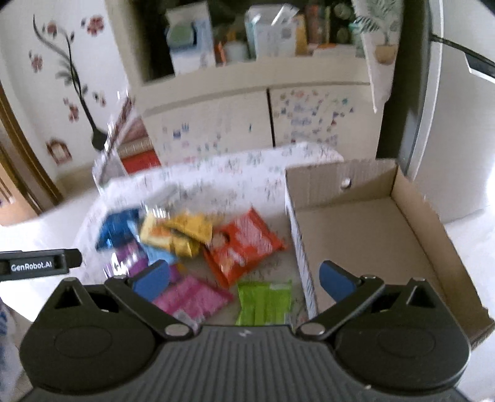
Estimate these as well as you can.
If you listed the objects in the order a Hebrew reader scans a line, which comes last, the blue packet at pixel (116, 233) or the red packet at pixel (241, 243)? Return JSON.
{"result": "the blue packet"}
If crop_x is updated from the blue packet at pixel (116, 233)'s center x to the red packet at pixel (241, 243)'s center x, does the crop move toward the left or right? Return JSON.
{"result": "right"}
